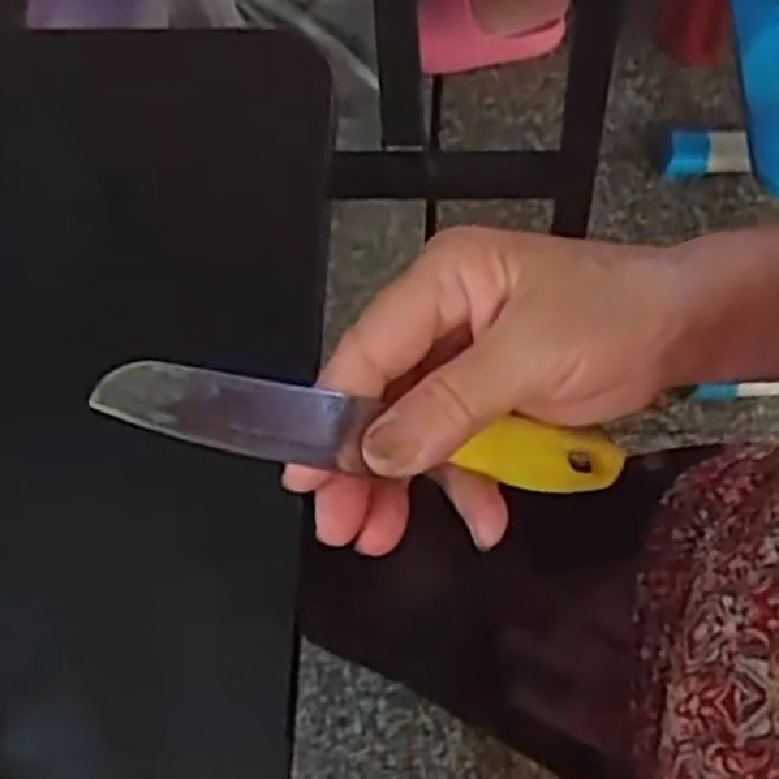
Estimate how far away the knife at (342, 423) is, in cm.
31.6
